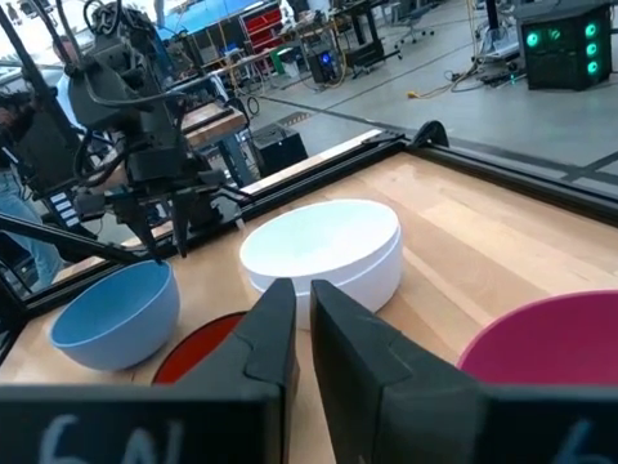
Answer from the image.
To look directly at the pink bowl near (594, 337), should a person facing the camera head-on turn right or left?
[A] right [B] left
[B] left
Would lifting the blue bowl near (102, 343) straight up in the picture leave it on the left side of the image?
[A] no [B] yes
[B] yes
